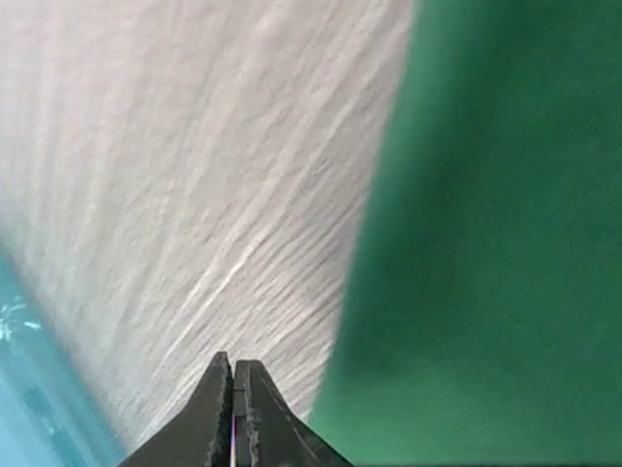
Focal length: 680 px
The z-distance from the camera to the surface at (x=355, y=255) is 0.153 m.
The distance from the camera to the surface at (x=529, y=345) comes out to 0.127 m.
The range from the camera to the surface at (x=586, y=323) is 0.116 m.
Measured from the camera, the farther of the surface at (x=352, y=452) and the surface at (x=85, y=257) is the surface at (x=85, y=257).
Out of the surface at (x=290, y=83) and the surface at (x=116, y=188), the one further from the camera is the surface at (x=116, y=188).
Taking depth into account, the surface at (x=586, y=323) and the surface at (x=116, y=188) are 0.166 m apart.
